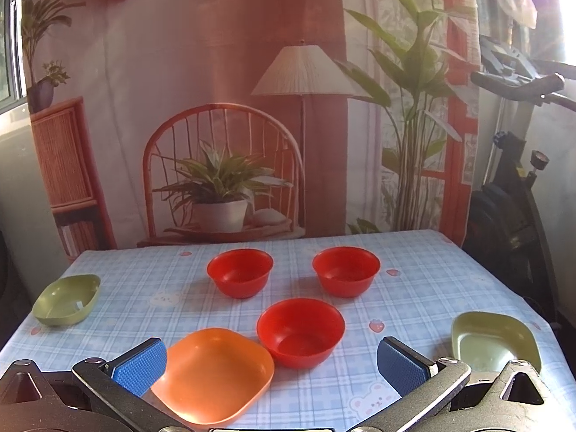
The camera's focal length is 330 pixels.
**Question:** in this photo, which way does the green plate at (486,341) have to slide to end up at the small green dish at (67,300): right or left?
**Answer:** left

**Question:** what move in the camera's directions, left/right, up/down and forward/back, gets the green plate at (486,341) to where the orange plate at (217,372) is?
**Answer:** left by 40.4 cm / down by 2.9 cm / forward by 1.0 cm

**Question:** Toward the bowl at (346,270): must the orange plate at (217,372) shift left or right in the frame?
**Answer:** right

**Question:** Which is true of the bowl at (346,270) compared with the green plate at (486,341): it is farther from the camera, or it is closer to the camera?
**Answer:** farther

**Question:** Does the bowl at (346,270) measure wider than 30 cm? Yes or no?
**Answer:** no

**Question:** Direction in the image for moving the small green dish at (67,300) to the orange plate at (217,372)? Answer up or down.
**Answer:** down

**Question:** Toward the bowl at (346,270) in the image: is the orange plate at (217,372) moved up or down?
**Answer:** up

